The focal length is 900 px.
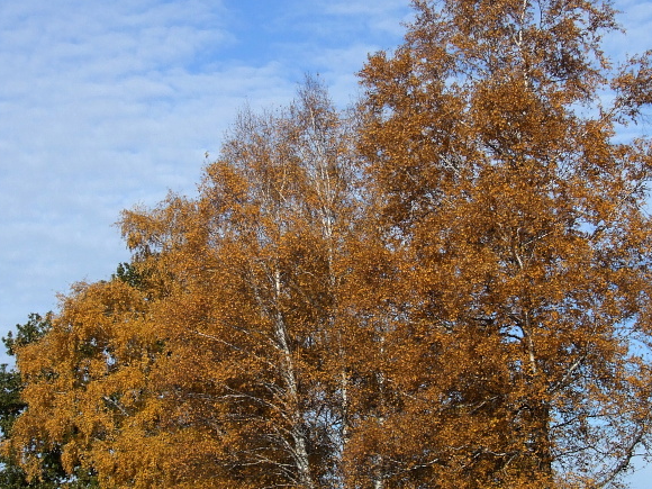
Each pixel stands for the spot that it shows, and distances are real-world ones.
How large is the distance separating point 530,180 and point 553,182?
1.59 ft

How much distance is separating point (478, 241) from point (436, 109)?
3.17 m

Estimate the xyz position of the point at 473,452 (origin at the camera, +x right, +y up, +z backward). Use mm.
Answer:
(2504, -3528, -15258)

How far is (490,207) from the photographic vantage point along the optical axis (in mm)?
16182

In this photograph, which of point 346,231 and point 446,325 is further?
point 346,231

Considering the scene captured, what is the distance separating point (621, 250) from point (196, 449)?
32.5ft

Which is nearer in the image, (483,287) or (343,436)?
(483,287)

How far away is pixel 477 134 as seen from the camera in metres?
17.7

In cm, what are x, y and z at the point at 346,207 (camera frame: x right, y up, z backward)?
(50, 90, -2205)

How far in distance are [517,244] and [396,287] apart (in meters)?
2.33

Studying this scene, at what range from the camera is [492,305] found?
1585cm

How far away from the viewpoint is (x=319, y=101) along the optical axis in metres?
23.0

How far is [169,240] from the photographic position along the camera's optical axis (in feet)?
88.0

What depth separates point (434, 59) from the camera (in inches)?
730

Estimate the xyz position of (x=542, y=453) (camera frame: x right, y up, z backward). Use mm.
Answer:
(3746, -3626, -15636)

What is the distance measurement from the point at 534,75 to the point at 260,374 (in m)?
8.59

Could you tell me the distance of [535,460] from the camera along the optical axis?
1514 cm

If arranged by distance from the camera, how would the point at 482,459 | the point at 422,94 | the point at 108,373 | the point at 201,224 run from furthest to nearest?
the point at 108,373 → the point at 201,224 → the point at 422,94 → the point at 482,459

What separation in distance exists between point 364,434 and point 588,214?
5640 millimetres

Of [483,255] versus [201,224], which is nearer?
[483,255]

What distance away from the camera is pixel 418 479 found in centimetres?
1676

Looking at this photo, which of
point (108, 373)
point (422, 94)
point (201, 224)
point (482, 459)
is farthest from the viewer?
point (108, 373)

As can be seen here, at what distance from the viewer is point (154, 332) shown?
82.8 feet
